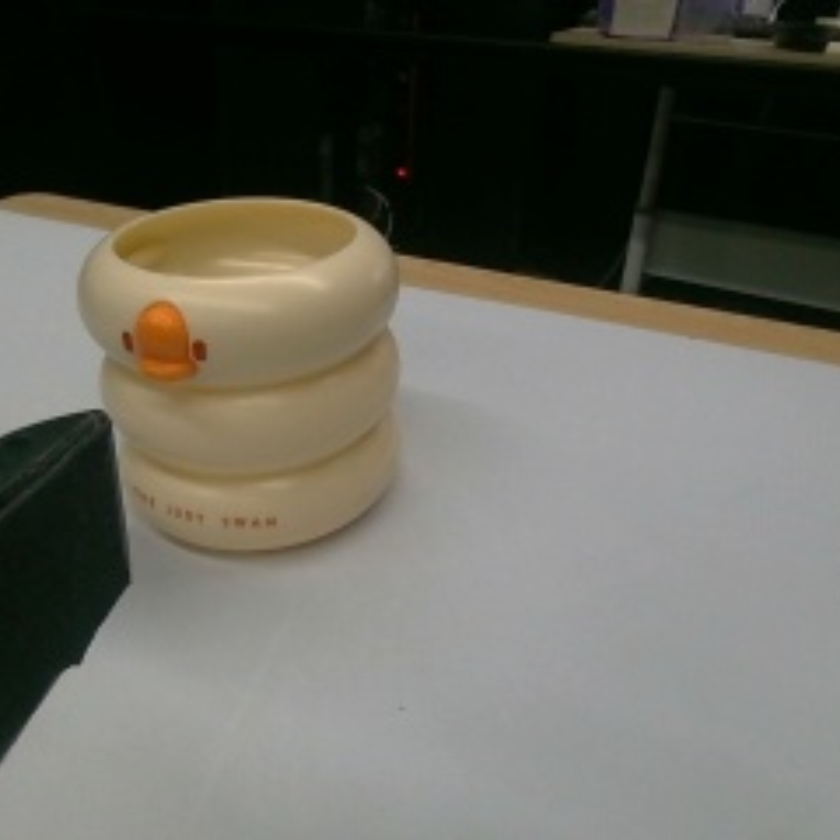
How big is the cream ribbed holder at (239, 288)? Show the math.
Actual span ≈ 12.4 cm
Edges: (238, 201), (238, 547)
Span in the image = 547 - 201 = 346 px
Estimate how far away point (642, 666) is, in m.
0.222
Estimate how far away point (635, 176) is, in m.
1.617
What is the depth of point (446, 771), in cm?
19.4
